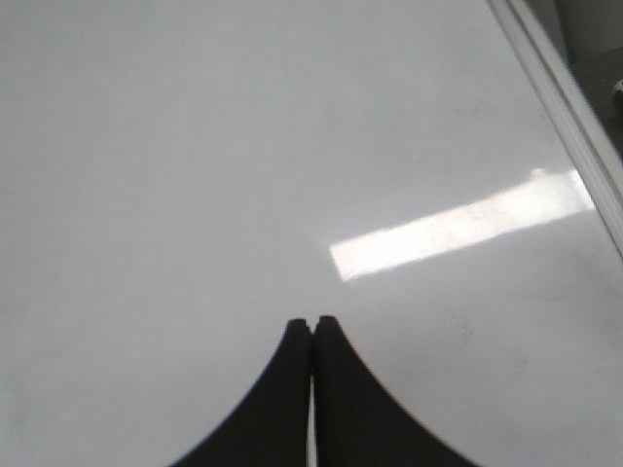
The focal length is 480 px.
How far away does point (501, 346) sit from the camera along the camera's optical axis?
254 millimetres

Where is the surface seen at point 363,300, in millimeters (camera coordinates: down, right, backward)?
(45, 28, -278)

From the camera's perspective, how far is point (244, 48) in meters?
0.363

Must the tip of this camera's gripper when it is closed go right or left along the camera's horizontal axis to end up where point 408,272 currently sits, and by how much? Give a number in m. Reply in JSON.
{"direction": "right", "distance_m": 0.053}

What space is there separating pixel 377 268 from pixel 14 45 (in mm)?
402

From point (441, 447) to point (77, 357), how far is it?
1.019ft

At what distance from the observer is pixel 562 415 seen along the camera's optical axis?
23.9 centimetres

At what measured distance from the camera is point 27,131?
0.398m

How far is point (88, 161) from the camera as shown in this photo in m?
0.369

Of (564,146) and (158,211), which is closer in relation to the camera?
(564,146)

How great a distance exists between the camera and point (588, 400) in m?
0.238

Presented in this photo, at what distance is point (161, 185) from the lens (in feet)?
1.122

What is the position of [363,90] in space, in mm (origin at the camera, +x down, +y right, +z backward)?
(-89, 33, -321)

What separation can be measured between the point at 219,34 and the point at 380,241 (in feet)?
0.707

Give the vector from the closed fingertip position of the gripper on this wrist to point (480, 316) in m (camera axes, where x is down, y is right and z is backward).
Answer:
(0.019, 0.089, -0.143)

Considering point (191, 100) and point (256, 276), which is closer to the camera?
point (256, 276)

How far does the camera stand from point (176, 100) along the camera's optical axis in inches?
14.36

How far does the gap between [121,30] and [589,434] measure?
437mm

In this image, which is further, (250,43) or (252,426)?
(250,43)

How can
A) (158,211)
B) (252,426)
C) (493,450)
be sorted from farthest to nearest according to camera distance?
(158,211), (493,450), (252,426)

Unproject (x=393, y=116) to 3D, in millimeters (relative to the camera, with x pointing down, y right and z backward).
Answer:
(-69, 51, -309)

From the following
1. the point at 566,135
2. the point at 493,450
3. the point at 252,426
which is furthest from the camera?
the point at 566,135

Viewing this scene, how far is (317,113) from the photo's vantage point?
326 mm

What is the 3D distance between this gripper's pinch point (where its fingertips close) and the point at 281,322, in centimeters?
17.3

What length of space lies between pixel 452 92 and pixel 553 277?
0.418ft

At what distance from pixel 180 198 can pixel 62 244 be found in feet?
0.314

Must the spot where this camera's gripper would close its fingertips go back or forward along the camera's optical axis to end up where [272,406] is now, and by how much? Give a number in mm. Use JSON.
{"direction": "back", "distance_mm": 41}
